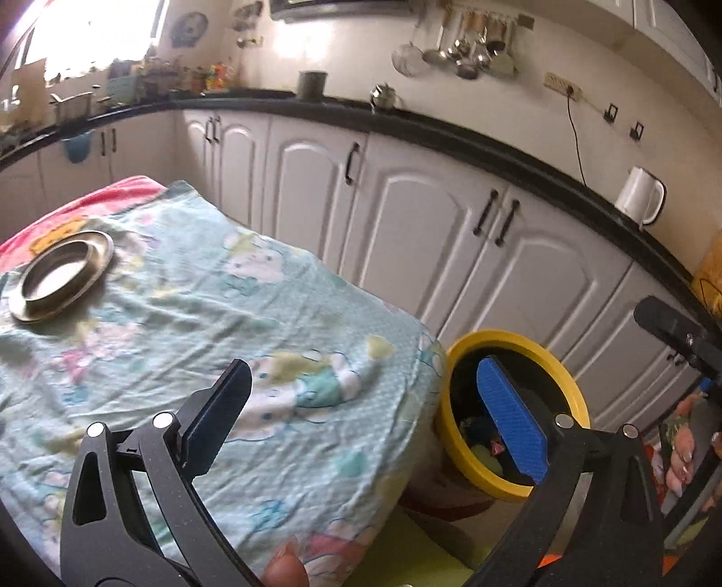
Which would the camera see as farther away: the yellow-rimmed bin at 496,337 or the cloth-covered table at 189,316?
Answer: The yellow-rimmed bin.
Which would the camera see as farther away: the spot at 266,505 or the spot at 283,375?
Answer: The spot at 283,375.
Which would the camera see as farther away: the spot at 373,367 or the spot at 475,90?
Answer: The spot at 475,90.
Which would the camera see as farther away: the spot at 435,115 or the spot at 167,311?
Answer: The spot at 435,115.
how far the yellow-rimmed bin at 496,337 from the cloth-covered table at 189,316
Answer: 423 millimetres.
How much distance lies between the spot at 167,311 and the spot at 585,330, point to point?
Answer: 914 millimetres.
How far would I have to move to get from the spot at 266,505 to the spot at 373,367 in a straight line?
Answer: 155 millimetres.
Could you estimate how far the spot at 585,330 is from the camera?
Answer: 592 millimetres.
